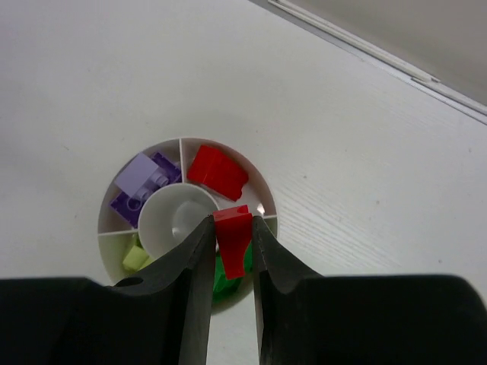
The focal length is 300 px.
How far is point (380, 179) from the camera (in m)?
0.343
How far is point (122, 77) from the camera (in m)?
0.363
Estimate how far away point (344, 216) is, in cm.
33.7
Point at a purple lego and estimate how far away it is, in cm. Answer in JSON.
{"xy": [138, 182], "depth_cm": 23.0}
